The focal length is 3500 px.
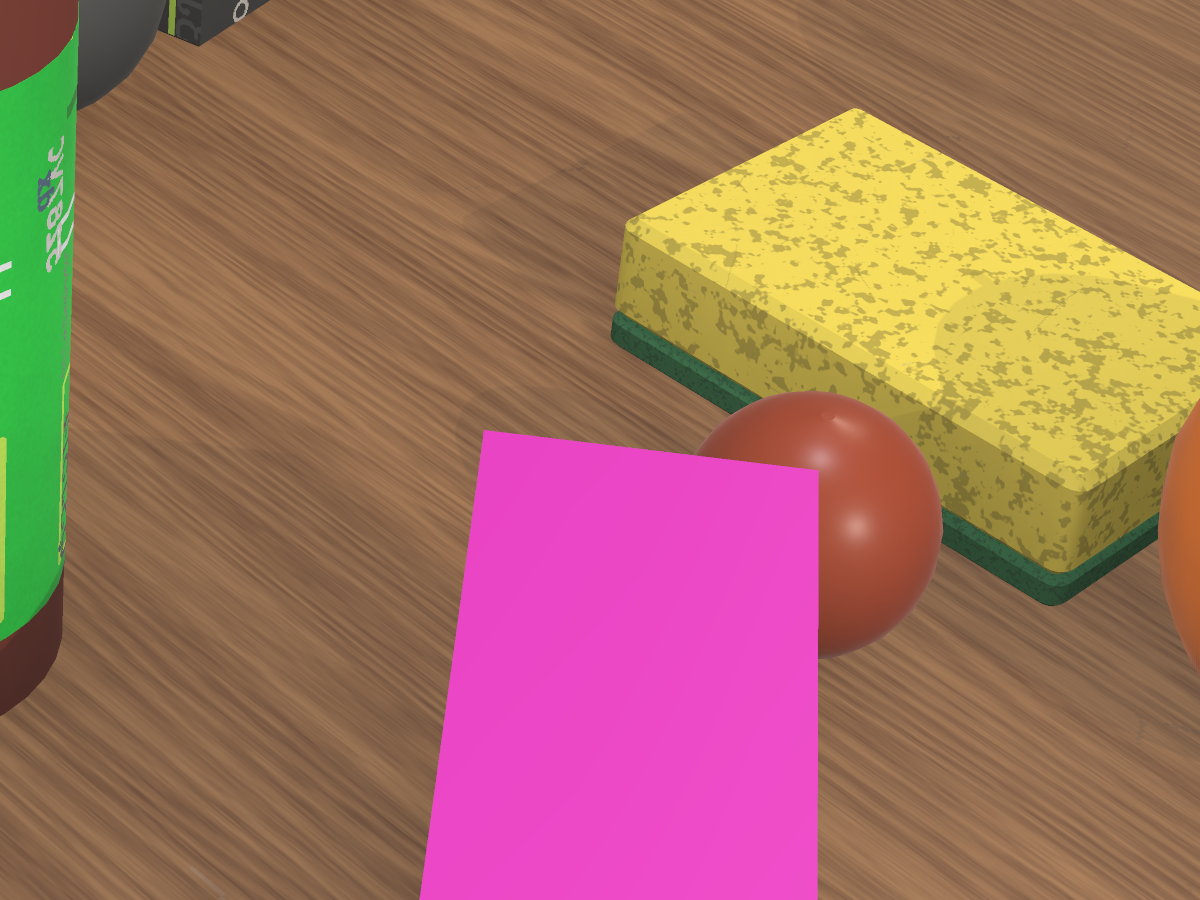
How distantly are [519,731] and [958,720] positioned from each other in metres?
0.133

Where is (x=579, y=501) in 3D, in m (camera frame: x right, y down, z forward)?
(-0.003, 0.007, 0.483)

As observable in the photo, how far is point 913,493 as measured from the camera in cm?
54.5

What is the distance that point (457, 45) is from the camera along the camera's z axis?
2.342 ft

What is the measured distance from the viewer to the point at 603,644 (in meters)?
0.459

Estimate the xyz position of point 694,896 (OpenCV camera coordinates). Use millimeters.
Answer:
(11, 54, 422)

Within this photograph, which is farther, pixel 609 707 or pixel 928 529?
pixel 928 529

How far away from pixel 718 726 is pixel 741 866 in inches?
1.02

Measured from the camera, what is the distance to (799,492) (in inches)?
19.32

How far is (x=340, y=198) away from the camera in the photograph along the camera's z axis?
0.662m

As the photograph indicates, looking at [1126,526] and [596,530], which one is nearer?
[596,530]

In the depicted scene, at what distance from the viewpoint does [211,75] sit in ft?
2.275

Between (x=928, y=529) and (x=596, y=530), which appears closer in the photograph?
(x=596, y=530)

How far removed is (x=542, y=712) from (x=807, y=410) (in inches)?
4.56

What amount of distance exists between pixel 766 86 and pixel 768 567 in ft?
0.836

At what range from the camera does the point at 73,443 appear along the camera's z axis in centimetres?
59.1

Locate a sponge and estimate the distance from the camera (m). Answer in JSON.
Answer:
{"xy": [932, 336], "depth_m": 0.597}

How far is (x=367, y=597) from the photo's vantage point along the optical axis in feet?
1.857
